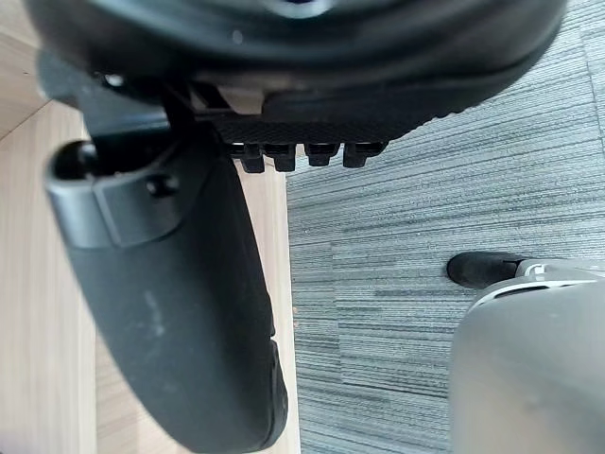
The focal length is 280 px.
- I need to know: is the surface at (216, 322) nearer the camera than the surface at (73, 299) is?
a: No b: Yes
- b
- How far away from the viewer does the surface at (506, 221) sit?
a: 0.176 m b: 0.502 m c: 0.354 m d: 0.249 m
- b
- I'm checking: the surface at (239, 146) further than 0.04 m from the camera?
a: No b: Yes
- b
- For this photo, is the surface at (318, 85) or the surface at (542, 371) closer to the camera?
a: the surface at (318, 85) b: the surface at (542, 371)
- a
- Find the depth of the surface at (313, 175).
a: 1.376 m b: 0.685 m
- b
